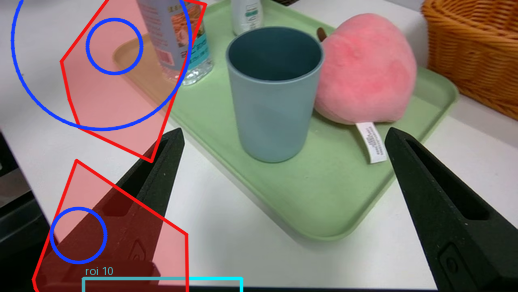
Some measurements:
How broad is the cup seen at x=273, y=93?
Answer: I'd estimate 64 mm.
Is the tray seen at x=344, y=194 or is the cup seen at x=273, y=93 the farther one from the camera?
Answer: Probably the tray.
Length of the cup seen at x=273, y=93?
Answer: 117 mm.
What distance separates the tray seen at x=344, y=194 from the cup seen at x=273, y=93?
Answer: They're about 120 mm apart.
